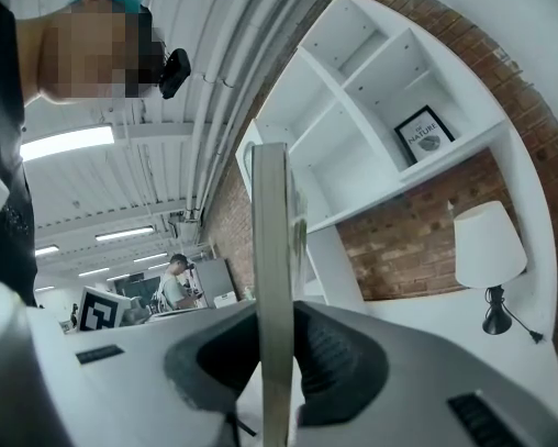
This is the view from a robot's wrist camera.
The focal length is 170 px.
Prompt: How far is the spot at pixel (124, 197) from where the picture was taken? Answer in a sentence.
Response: The spot at pixel (124, 197) appears at a camera distance of 2.18 metres.

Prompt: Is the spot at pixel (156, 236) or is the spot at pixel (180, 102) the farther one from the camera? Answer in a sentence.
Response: From the camera's viewpoint, the farther of the spot at pixel (156, 236) and the spot at pixel (180, 102) is the spot at pixel (156, 236).

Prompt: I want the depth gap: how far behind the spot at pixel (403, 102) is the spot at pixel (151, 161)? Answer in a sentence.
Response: Behind the spot at pixel (403, 102), at a greater camera distance, sits the spot at pixel (151, 161), by 1.41 metres.

